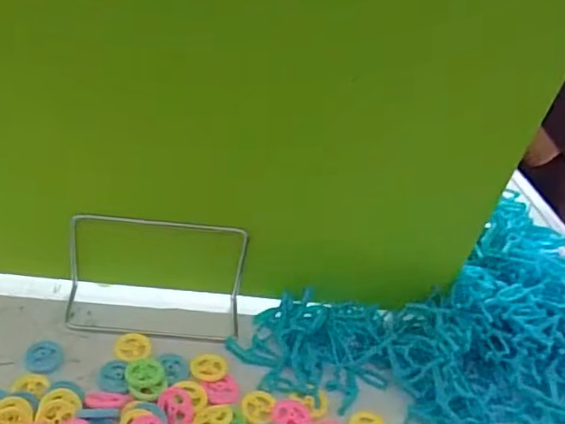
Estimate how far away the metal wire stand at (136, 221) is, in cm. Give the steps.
Endpoints: (69, 271), (241, 286)
Real size ≈ 14.4 cm
Size in the image = √((241 − 69)² + (286 − 271)²) = 173 px
Focal length ≈ 580 px
Depth = focal length × real size ÷ size in the image = 580 × 14.4 ÷ 173 = 48.3 cm
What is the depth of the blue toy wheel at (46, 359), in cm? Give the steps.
Endpoints: (23, 357), (64, 357)
Real size ≈ 3.2 cm
Size in the image = 64 − 23 = 41 px
Depth = focal length × real size ÷ size in the image = 580 × 3.2 ÷ 41 = 45.3 cm
